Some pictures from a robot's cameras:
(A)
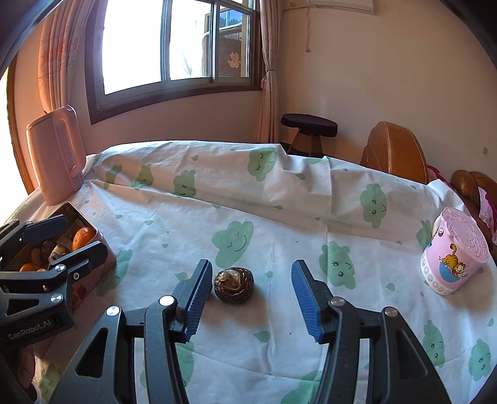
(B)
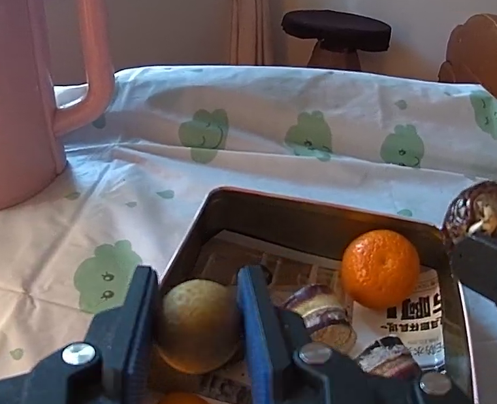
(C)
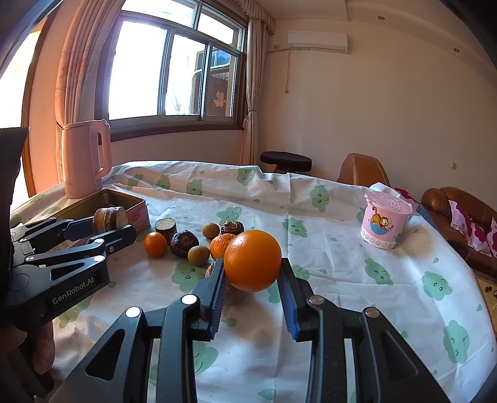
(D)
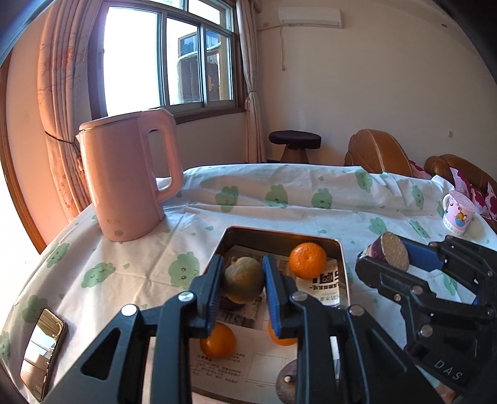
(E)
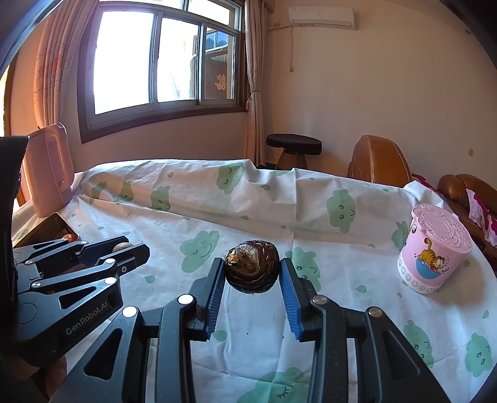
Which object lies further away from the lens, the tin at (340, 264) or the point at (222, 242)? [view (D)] The point at (222, 242) sits farther back.
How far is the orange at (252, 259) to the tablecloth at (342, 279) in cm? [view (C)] It comes to 18.7 cm.
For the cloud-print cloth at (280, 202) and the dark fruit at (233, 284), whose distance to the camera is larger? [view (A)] The cloud-print cloth is farther.
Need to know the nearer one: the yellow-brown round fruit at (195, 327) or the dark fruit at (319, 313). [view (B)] The yellow-brown round fruit.
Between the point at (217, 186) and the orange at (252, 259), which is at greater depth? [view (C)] Looks like the point at (217, 186).
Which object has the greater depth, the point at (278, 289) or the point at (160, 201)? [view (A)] The point at (160, 201) is farther.
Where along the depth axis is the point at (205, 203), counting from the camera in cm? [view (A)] Around 26.5 cm.
